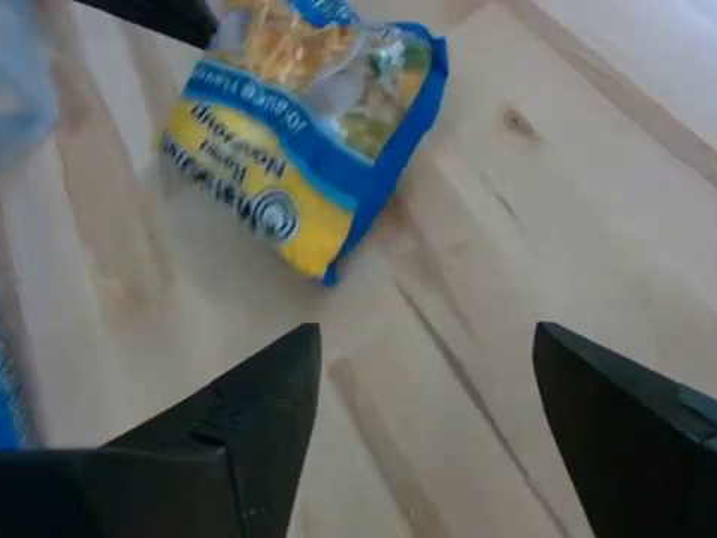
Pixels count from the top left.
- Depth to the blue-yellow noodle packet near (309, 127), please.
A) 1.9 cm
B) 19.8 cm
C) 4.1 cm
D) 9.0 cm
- B)
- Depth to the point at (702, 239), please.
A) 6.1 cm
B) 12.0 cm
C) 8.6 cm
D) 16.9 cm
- D)
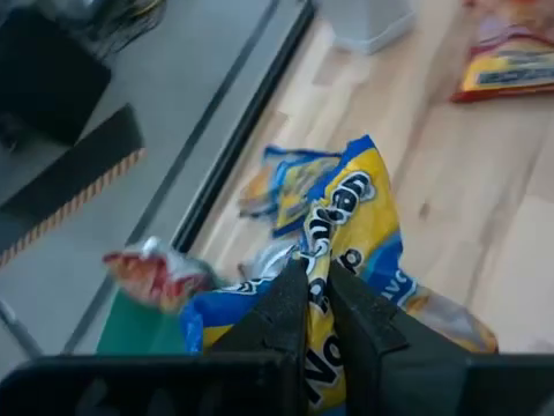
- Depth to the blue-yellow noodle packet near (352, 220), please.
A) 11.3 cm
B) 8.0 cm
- A)
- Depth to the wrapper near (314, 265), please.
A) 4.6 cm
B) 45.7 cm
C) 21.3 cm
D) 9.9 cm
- D)
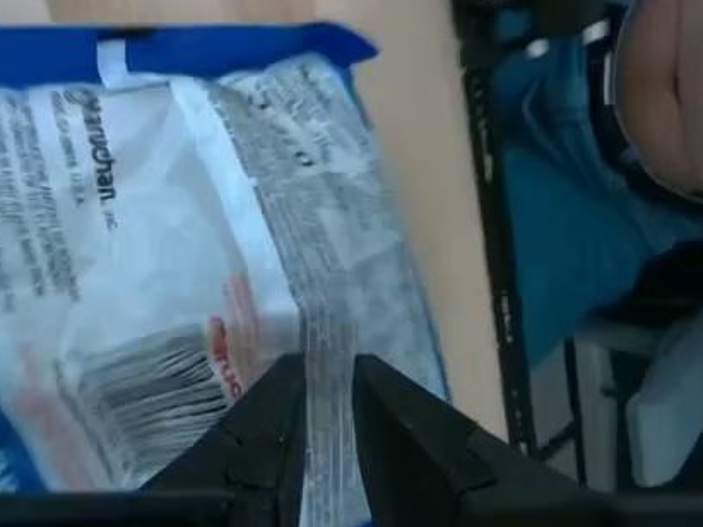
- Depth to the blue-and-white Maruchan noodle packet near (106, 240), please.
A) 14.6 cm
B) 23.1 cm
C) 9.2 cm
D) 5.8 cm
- C)
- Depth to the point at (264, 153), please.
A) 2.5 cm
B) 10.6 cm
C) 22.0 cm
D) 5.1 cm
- B)
